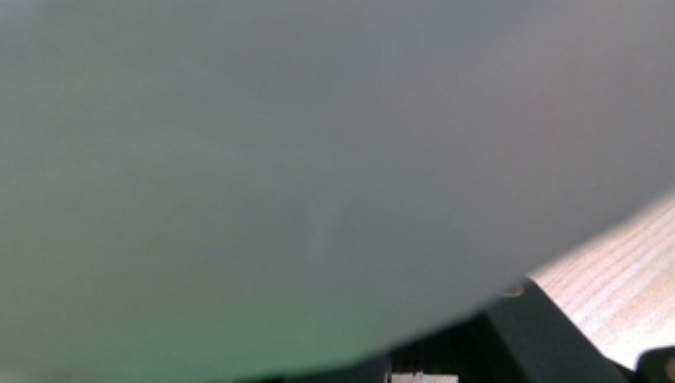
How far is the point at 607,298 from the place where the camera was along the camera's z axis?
0.12 metres

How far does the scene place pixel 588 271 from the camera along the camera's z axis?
12.3cm

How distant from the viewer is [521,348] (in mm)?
59

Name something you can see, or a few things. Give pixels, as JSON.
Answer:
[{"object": "bag", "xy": [290, 152]}]

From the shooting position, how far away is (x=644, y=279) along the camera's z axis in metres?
0.13
